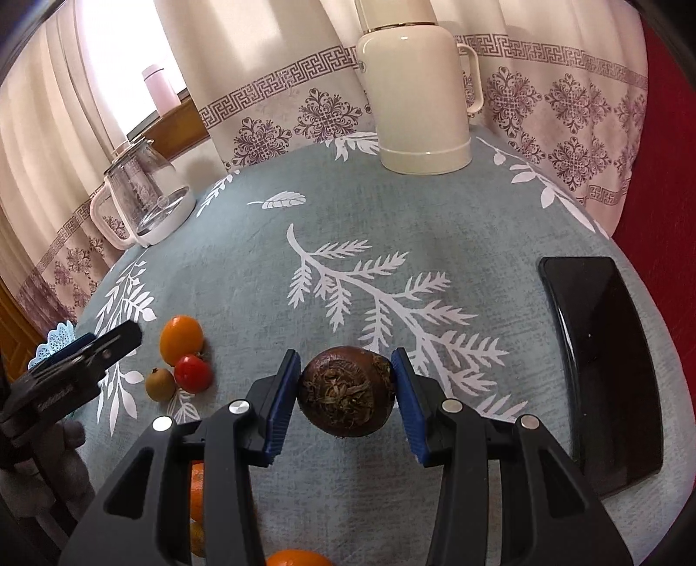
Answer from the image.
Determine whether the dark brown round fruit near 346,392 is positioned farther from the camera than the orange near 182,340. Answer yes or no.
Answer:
no
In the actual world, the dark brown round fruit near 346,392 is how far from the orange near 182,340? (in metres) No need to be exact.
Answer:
About 0.15 m, straight-line.
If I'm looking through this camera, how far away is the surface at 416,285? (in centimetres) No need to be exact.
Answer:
18 cm, roughly.
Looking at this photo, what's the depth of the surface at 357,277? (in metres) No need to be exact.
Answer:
The depth is 0.20 m.
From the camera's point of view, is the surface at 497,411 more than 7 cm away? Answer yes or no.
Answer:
yes
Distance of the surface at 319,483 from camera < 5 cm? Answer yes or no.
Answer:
no
